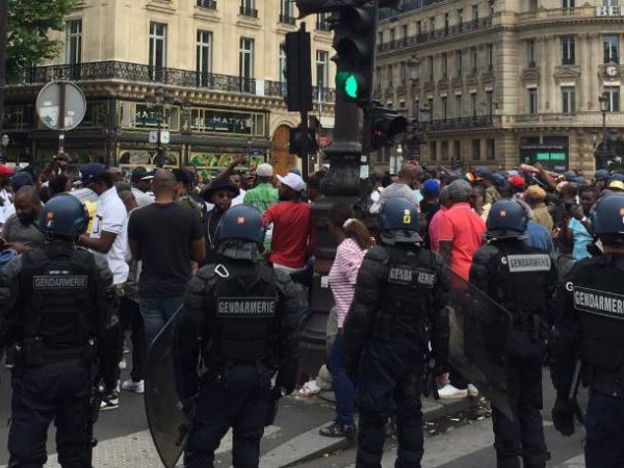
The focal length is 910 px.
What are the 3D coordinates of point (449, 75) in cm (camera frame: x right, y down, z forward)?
(992, -1144, 6592)

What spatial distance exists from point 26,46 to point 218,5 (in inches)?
346

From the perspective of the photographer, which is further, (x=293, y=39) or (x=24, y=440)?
(x=293, y=39)

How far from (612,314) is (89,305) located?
8.90 feet

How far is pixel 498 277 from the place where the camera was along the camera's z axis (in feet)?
19.5

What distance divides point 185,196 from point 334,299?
2.94m

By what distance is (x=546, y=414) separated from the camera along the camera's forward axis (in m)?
7.49

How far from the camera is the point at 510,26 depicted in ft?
198

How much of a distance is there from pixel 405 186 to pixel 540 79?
53.7 metres

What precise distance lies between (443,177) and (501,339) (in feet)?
28.8

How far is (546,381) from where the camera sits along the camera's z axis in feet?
28.7

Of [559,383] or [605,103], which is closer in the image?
[559,383]

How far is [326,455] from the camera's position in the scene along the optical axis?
6.29 meters

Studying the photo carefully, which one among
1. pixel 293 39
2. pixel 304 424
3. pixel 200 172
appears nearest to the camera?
pixel 304 424

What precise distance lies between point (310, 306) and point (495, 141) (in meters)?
55.7

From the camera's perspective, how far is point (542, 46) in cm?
5971

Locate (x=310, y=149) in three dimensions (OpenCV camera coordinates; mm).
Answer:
(-16, -792, 8503)

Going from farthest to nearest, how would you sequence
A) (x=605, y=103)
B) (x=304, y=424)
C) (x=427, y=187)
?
1. (x=605, y=103)
2. (x=427, y=187)
3. (x=304, y=424)

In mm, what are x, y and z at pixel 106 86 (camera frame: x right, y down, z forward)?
(-7650, -5479, 33680)

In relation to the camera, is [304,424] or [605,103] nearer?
[304,424]

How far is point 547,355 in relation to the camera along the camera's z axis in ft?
18.6

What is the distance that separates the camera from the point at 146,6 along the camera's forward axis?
3391 cm

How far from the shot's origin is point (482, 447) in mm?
6563
